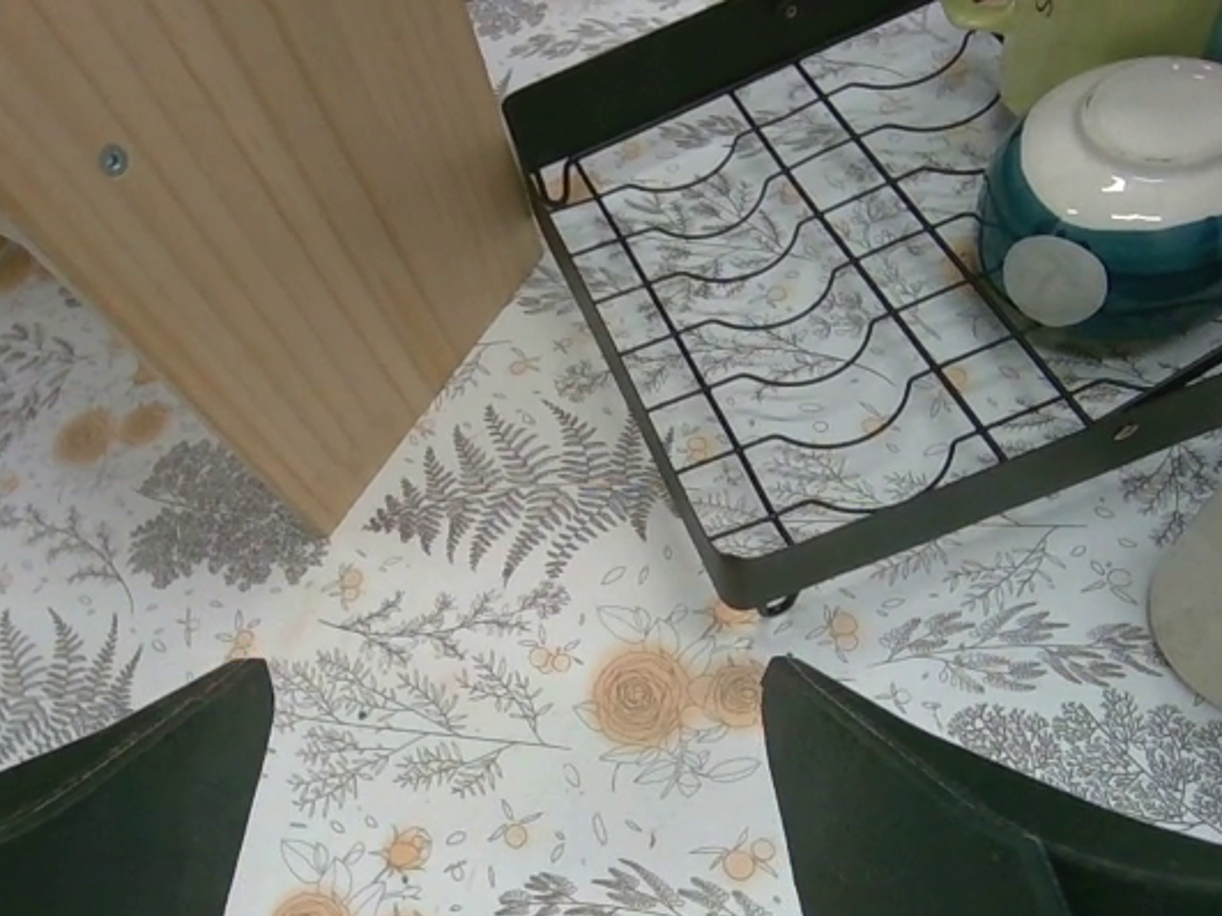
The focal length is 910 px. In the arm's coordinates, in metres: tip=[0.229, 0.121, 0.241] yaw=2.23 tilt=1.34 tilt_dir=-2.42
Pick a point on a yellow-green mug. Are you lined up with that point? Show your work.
Yellow-green mug: at (1059, 40)
Going straight down, the gripper lands at: (672, 868)
Gap right in the image ≈ 0.198 m
Gap up in the image ≈ 0.325 m
Image right, in the arm's axes = (cos(yaw), sin(yaw)) = (cos(2.23), sin(2.23)) = (-0.612, 0.790)
Image up, in the arm's axes = (-sin(yaw), cos(yaw)) = (-0.790, -0.612)
Move = gap right × image right + gap up × image up = 0.198 × (-0.612, 0.790) + 0.325 × (-0.790, -0.612) = (-0.378, -0.042) m
Goal = tip + move = (0.229, 0.121) + (-0.378, -0.042) = (-0.149, 0.079) m
Distance to move = √((-0.378)² + (-0.042)²) = 0.380 m
Lined up (within 0.02 m)? 0.380 ≥ 0.02, so no
